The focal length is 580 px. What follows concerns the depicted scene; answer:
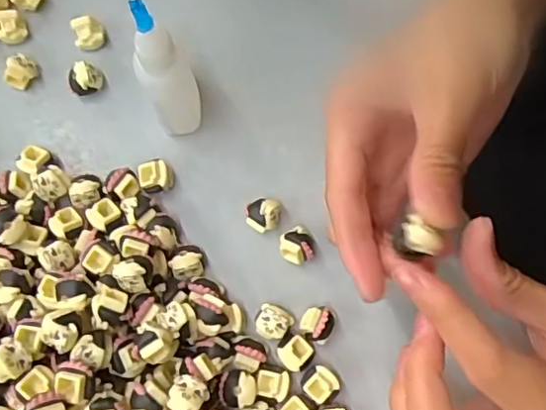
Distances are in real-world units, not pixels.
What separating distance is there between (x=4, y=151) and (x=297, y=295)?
166 millimetres

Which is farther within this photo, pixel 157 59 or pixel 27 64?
pixel 27 64

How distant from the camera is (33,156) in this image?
0.921 feet

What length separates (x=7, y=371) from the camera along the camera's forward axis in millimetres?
219

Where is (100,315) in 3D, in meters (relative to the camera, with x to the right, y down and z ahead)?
(-0.070, 0.045, 0.233)

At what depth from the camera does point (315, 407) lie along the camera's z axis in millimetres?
251

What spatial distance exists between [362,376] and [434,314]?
3.38 inches

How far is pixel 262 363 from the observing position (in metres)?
0.26

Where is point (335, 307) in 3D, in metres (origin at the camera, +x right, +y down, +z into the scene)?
(0.030, 0.049, 0.276)

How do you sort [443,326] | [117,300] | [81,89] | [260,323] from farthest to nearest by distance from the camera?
[81,89], [260,323], [117,300], [443,326]

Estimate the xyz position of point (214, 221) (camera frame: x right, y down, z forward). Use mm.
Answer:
(-29, 8, 284)

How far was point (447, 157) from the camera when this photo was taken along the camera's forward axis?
0.21 metres

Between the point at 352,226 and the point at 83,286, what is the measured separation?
0.11 metres

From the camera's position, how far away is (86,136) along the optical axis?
29.6cm

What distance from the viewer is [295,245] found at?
26.5 centimetres

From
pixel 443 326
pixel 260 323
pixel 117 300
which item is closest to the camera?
pixel 443 326

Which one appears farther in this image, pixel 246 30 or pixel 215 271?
pixel 246 30

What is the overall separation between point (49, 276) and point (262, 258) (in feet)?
0.32

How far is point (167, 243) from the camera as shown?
10.66 inches

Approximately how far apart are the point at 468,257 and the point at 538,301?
0.109 feet

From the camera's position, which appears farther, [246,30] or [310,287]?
[246,30]

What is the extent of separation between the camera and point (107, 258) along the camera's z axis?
25.6 centimetres

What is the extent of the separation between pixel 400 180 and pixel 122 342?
13.8 centimetres
